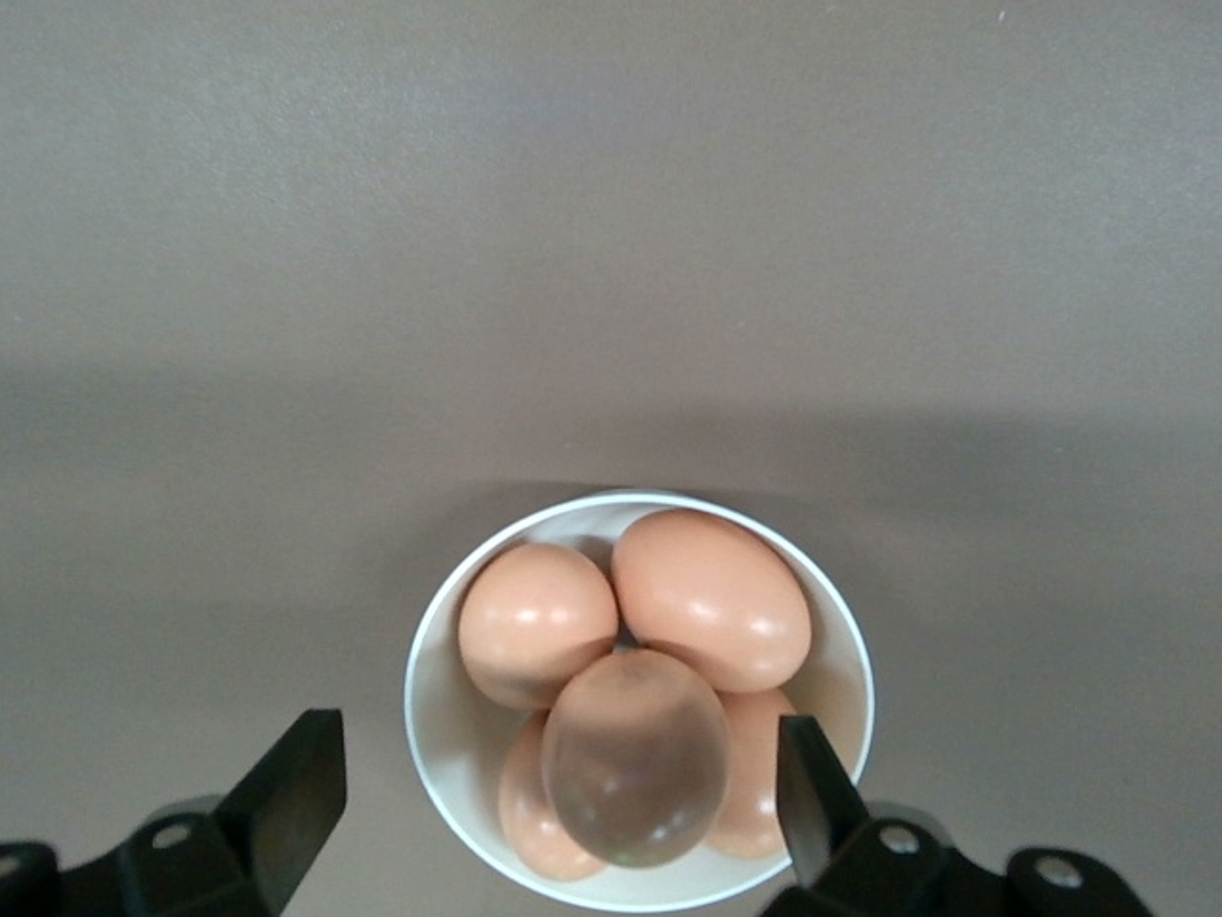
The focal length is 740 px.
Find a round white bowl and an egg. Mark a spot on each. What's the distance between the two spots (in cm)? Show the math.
Round white bowl: pixel (461, 736), depth ≈ 20.0 cm
Egg: pixel (711, 597), depth ≈ 18.0 cm
Gap across the image ≈ 7.7 cm
Depth gap = 20.0 − 18.0 = 2.0 cm
Distance = √(gap across the image² + depth gap²) = √(7.7² + 2.0²) = 8.0 cm
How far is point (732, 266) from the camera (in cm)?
20.4
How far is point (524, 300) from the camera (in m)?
0.207
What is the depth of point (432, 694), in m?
0.193
